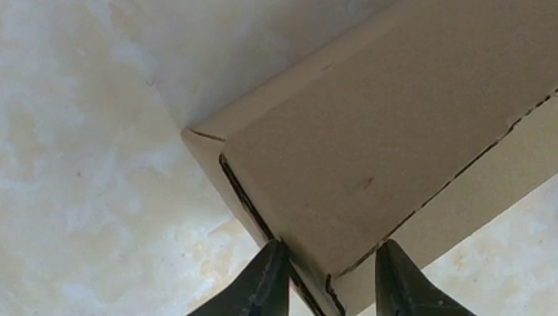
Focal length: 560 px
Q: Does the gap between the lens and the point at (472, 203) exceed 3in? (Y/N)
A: Y.
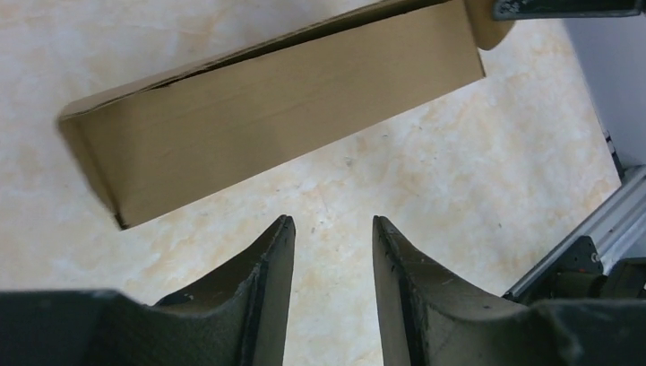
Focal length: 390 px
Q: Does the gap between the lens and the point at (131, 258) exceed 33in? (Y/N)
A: N.
